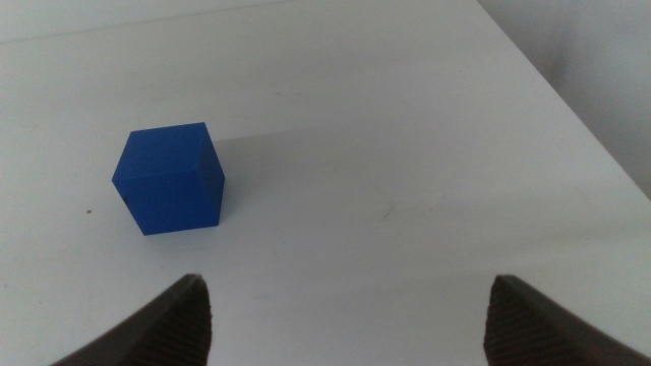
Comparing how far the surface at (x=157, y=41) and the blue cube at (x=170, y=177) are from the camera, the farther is the surface at (x=157, y=41).
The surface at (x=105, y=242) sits 30.9 cm from the camera.
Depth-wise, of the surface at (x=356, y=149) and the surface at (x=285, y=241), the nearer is the surface at (x=285, y=241).
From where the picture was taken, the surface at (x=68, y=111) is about 44.0 cm away.
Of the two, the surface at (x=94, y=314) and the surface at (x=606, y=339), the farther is the surface at (x=94, y=314).
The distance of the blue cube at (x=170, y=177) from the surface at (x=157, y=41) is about 32.9 cm.
